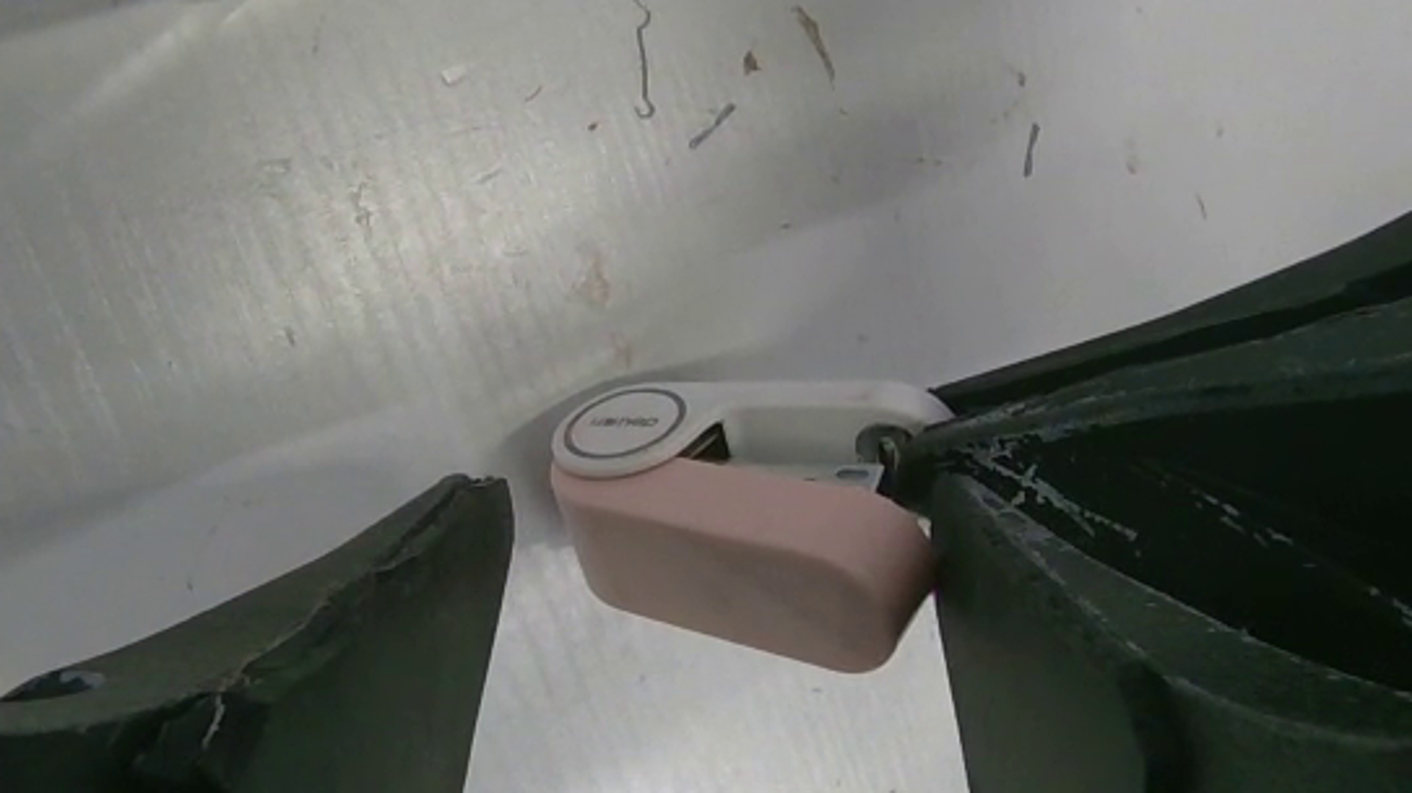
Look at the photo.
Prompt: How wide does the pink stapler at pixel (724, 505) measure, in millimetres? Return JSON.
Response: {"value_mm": 57}

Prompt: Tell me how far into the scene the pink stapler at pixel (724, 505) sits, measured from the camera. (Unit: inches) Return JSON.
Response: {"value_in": 5.8}

